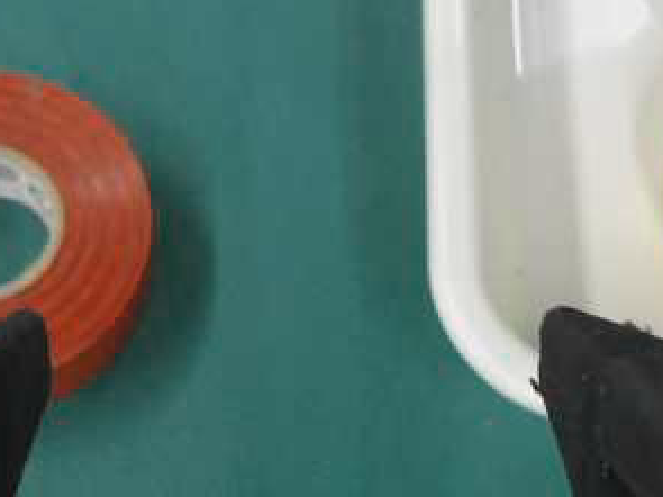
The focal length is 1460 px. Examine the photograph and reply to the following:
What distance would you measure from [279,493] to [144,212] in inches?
2.50

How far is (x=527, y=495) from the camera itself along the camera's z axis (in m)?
0.30

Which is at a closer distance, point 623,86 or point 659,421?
point 659,421

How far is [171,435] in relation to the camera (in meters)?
0.30

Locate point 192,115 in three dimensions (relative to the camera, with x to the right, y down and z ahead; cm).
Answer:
(-3.1, -3.0, 33.0)

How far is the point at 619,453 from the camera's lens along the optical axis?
0.418ft

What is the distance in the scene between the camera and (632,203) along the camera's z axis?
1.079 feet

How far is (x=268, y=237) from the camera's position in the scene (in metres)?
0.32

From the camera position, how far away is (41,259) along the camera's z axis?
0.29 m

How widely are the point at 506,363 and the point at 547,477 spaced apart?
0.135ft

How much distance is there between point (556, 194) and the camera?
0.33 meters

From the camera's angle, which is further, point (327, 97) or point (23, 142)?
point (327, 97)

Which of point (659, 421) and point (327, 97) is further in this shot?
point (327, 97)

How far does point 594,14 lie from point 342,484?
0.431ft

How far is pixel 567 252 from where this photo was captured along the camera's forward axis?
0.32 m

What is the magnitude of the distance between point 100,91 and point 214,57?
2.7 cm

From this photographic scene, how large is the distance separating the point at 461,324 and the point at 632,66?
0.10 meters

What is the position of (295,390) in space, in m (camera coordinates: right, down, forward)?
(-0.007, 0.030, 0.304)

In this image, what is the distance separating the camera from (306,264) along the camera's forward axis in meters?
0.32

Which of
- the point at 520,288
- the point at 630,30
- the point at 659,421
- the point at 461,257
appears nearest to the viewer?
the point at 659,421

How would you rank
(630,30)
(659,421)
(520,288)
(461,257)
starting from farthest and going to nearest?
(630,30)
(520,288)
(461,257)
(659,421)

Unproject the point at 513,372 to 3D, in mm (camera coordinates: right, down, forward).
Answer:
(34, 23, 269)

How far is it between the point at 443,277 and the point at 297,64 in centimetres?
8.3
